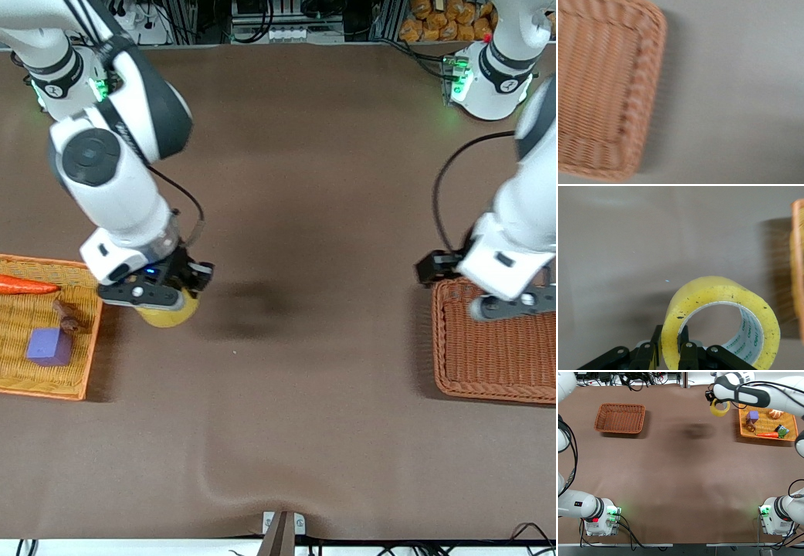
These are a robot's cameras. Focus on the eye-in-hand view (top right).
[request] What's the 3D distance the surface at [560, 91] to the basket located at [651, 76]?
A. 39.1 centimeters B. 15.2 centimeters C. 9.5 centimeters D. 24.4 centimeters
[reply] B
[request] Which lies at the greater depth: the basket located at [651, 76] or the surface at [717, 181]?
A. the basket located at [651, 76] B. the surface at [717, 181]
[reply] B
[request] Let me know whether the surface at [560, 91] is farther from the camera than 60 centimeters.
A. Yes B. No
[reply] B
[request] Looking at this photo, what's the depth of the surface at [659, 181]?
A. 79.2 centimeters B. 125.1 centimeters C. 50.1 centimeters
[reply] C
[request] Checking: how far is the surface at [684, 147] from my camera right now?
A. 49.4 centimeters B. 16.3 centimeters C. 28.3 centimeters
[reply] A
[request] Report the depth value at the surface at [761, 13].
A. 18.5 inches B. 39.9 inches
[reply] A
